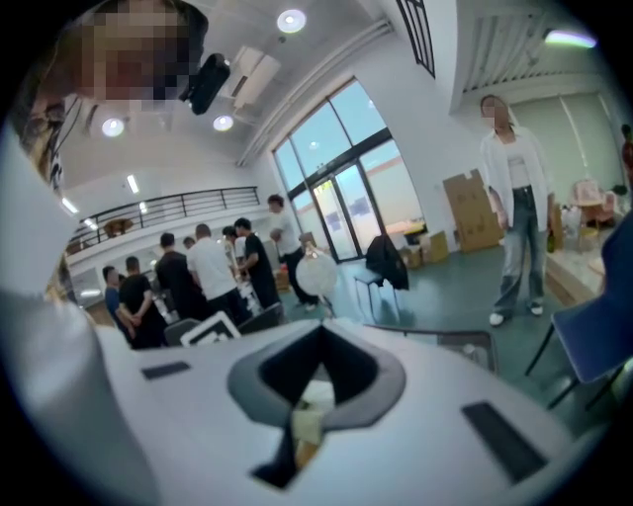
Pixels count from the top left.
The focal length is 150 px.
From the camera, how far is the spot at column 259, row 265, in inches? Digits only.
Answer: 69.1
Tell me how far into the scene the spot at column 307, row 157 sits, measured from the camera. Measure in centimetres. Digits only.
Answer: 383.0
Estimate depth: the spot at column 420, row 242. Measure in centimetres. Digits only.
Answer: 222.6
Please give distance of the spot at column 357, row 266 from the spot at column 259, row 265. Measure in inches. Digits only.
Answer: 91.4
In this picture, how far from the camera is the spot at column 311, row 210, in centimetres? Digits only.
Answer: 426.7
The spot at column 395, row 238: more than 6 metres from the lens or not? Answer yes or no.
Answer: No.
